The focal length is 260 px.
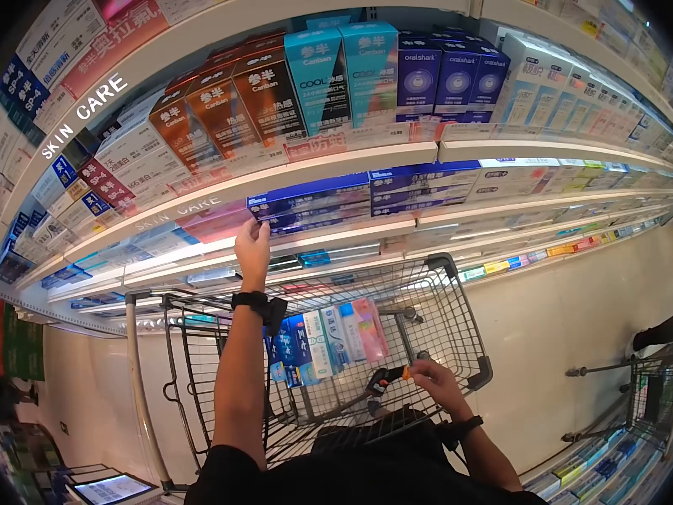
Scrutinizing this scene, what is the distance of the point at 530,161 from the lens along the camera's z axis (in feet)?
1.383

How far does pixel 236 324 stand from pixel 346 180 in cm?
29.7

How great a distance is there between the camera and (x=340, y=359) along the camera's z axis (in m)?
0.737

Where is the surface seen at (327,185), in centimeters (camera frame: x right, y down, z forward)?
(-1.4, -11.5, 43.1)

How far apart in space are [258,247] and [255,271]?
4.4cm

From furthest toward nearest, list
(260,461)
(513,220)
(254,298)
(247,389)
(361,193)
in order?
(513,220) → (361,193) → (254,298) → (247,389) → (260,461)

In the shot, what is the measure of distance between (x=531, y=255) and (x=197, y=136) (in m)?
1.505

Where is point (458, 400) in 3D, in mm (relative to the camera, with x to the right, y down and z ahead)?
(231, 277, 389)

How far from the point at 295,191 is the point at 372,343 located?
51.2cm

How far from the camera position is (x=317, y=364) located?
72.1cm

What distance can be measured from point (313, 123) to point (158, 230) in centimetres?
48.1

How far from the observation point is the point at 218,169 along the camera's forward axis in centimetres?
34.5

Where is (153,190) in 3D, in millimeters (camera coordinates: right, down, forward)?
(-295, -103, 334)

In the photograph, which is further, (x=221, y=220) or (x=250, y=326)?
(x=221, y=220)

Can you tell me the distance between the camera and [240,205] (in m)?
0.509

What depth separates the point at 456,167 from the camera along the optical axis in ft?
1.374

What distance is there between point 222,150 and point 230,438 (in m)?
0.376

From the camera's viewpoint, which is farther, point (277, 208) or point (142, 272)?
point (142, 272)

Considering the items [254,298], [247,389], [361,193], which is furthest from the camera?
[361,193]

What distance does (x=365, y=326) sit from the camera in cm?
74.6

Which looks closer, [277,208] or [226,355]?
[226,355]

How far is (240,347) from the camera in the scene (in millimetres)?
347

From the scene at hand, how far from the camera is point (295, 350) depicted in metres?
0.766
